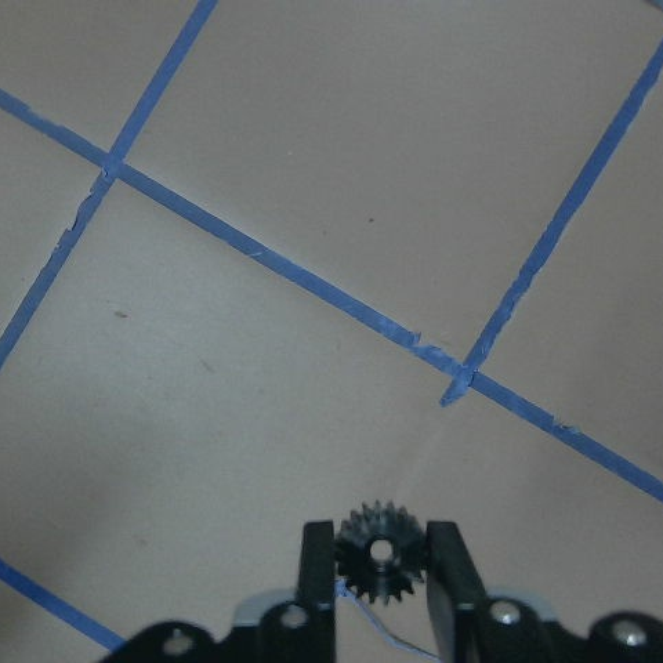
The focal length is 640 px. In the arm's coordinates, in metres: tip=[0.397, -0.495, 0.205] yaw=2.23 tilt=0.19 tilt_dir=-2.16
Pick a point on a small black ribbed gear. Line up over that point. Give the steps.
Small black ribbed gear: at (380, 579)
Going straight down, the gripper lands at: (381, 567)
Offset right in the picture ≈ 0.000 m
Offset up in the picture ≈ 0.001 m
Picture right, in the arm's axes = (cos(yaw), sin(yaw)) = (cos(2.23), sin(2.23)) = (-0.612, 0.790)
Picture up, in the arm's axes = (-sin(yaw), cos(yaw)) = (-0.790, -0.612)
Move = offset right · picture right + offset up · picture up = 0.000 · (-0.612, 0.790) + 0.001 · (-0.790, -0.612) = (-0.001, -0.001) m
Target = tip + move = (0.397, -0.495) + (-0.001, -0.001) = (0.396, -0.496) m
Distance to move = √((-0.001)² + (-0.001)²) = 0.001 m
Already lined up (within 0.02 m)? 0.001 < 0.02, so yes
